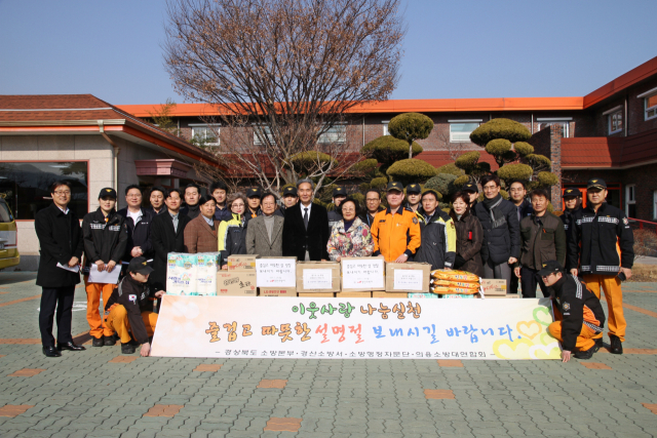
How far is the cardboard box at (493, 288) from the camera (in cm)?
495.3
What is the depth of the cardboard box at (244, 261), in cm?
492.2
